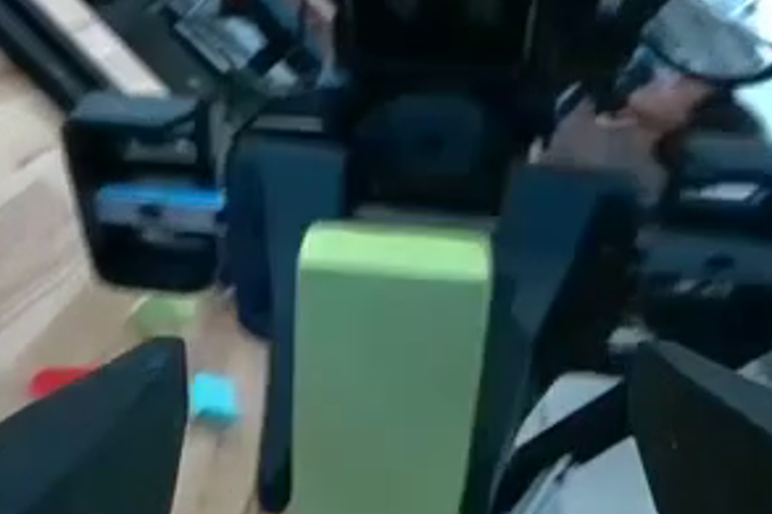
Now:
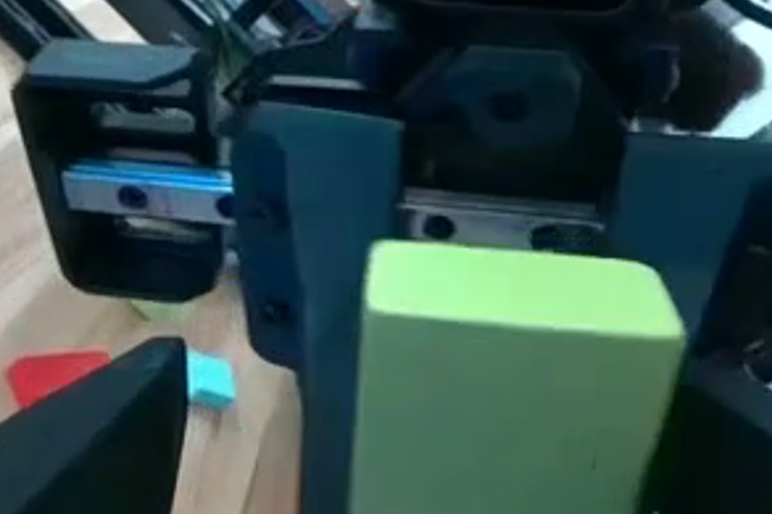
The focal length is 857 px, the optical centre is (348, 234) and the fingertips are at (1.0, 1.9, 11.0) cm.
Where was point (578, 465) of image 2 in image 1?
[445, 384]
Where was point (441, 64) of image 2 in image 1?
[380, 111]
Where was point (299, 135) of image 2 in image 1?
[273, 162]
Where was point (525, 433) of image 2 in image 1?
[409, 361]
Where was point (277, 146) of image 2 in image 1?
[257, 171]
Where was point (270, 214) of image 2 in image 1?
[251, 223]
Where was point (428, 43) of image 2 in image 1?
[371, 95]
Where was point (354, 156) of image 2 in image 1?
[313, 177]
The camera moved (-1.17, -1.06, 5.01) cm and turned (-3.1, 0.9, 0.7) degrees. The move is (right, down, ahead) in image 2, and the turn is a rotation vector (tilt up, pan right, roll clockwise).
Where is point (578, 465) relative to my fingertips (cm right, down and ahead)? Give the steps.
Match in image 1: (445, 384)
Lens distortion: small
Without the rotation = (445, 384) rotated by (3.1, -0.9, -0.7) degrees = (432, 335)
Disparity in x = 432 − 578 = -146 px
Pixels from centre = 432 − 348 = 84 px
Depth = (focal length × move right − pixels from centre × move ahead) / disparity = (857 × (-1.17) − 84 × 5.01) / (-146) = (-1002.69 − 420.84) / (-146) = -1423.53 / (-146) = 9.8 cm
Right of the camera = (x − centre x) × depth / focal length = (578 − 348) × 9.8 / 857 = 2.6 cm
Down from the camera = (y − centre y) × depth / focal length = (465 − 234) × 9.8 / 857 = 2.6 cm
From the fingertips = (right, down, depth) − fingertips = (2.6, 2.6, 9.8) − (1.0, 1.9, 11.0) = (1.6, 0.7, -1.2) cm
Between the fingers? yes
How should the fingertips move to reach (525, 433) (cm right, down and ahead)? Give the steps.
Match in image 1: (409, 361)
Lens distortion: small
Without the rotation = (409, 361) rotated by (3.1, -0.9, -0.7) degrees = (396, 313)
Disparity in x = 396 − 525 = -129 px
Pixels from centre = 396 − 348 = 48 px
Depth = (focal length × move right − pixels from centre × move ahead) / disparity = (857 × (-1.17) − 48 × 5.01) / (-129) = (-1002.69 − 240.48) / (-129) = -1243.17 / (-129) = 9.6 cm
Right of the camera = (x − centre x) × depth / focal length = (525 − 348) × 9.6 / 857 = 2.0 cm
Down from the camera = (y − centre y) × depth / focal length = (433 − 234) × 9.6 / 857 = 2.2 cm
From the fingertips = (right, down, depth) − fingertips = (2.0, 2.2, 9.6) − (1.0, 1.9, 11.0) = (1.0, 0.3, -1.4) cm
Between the fingers? yes
